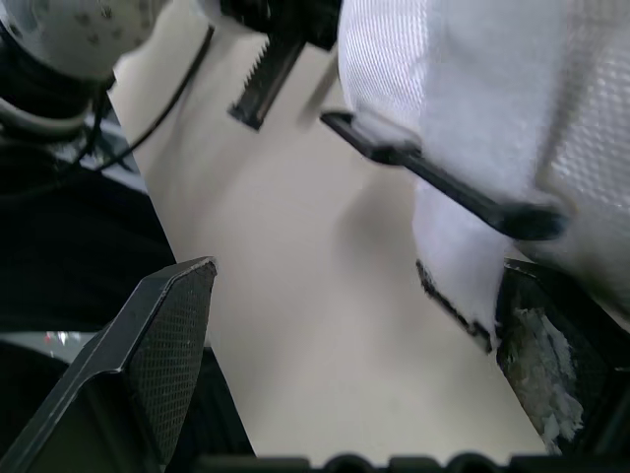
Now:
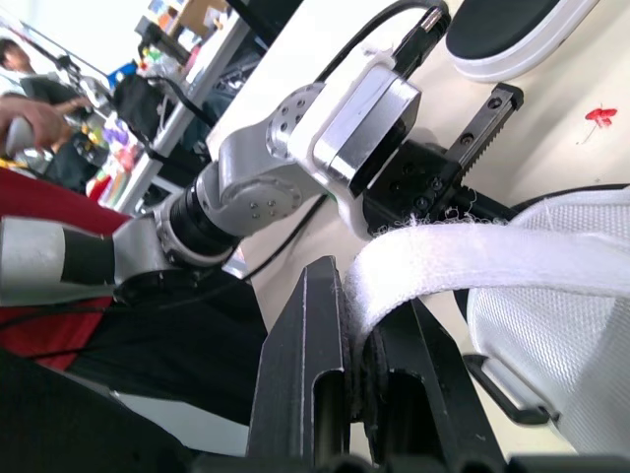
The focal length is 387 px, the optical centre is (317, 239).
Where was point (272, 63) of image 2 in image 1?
out of view
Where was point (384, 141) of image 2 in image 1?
out of view
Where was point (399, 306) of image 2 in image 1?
on the gripper
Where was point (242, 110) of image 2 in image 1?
out of view
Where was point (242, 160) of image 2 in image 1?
out of view
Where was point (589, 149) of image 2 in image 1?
out of view
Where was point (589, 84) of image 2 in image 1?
out of view
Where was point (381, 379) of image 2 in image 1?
on the gripper
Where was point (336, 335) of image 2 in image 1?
on the gripper
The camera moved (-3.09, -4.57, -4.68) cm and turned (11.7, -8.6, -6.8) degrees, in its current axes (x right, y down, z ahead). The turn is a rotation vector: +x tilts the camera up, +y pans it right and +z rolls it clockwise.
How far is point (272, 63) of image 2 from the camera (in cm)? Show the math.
Same point in image 1: out of view, so can't triangulate
Depth by eye ~ 64.2 cm
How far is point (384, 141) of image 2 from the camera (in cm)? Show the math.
Same point in image 1: out of view, so can't triangulate
Depth by eye ~ 13.5 cm
